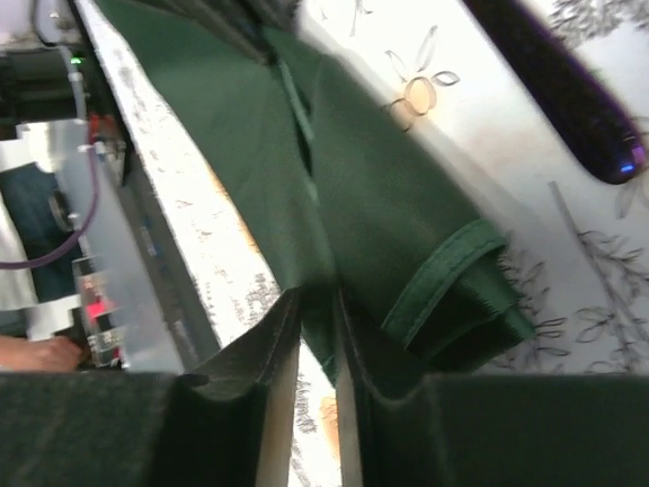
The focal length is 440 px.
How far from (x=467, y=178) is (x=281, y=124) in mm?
73

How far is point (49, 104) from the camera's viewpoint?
374 millimetres

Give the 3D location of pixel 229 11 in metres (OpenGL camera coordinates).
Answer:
(-0.029, 0.069, -0.131)

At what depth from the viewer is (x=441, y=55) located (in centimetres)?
10.6

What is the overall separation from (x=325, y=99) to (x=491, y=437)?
0.107 m

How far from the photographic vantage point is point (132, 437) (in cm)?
3.1

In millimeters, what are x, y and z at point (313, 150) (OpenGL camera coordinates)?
(-3, 27, -127)

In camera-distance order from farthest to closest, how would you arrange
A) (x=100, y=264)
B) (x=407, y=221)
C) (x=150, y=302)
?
(x=100, y=264)
(x=150, y=302)
(x=407, y=221)

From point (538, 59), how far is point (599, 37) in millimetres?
11

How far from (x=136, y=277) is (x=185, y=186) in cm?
24.6

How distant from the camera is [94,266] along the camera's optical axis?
30.15 inches

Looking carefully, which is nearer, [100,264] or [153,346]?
[153,346]

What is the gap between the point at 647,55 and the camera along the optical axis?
0.074 m

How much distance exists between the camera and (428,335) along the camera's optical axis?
0.111 meters

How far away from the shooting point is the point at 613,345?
9.1 centimetres

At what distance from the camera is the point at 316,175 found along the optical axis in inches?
5.01

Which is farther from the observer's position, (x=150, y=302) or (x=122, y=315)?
(x=122, y=315)

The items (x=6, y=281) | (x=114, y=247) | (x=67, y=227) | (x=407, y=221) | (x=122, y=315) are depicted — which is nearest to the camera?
(x=407, y=221)

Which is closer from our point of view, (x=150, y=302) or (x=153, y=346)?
(x=150, y=302)

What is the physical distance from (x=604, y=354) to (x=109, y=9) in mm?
249

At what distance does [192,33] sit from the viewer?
18.2cm

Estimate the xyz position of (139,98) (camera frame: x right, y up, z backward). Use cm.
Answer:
(-13.0, 10.1, -30.6)

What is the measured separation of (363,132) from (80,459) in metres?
0.101
